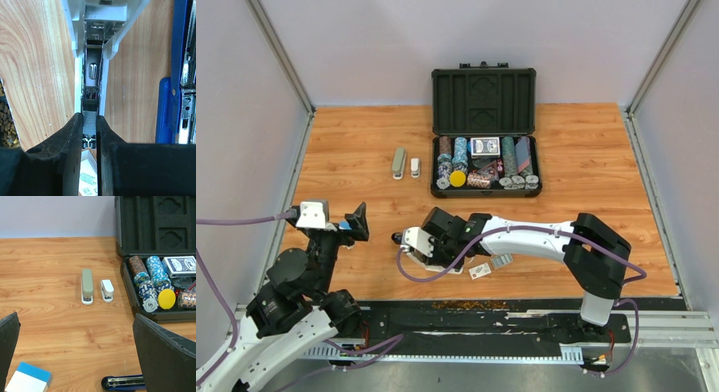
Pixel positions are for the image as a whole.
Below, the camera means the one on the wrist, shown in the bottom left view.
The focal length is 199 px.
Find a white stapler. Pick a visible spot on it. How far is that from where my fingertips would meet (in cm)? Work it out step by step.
Where the fingertips would meet: at (76, 318), depth ≈ 14.9 cm
White stapler: at (106, 290), depth ≈ 50.1 cm
Forward = object depth − fingertip depth = 50.1 − 14.9 = 35.2 cm
Right of the fingertips ≈ 7.4 cm
Down from the fingertips ≈ -3.0 cm
Straight-line distance = √(forward² + right² + down²) = √(35.2² + 7.4² + (-3.0)²) = 36.1 cm
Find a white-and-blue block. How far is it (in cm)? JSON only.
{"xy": [29, 385], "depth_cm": 35.0}
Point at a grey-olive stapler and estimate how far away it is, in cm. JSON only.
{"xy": [87, 285], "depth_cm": 50.0}
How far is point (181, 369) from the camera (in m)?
0.082
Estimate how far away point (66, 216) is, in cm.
68.5
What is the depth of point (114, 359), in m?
0.420
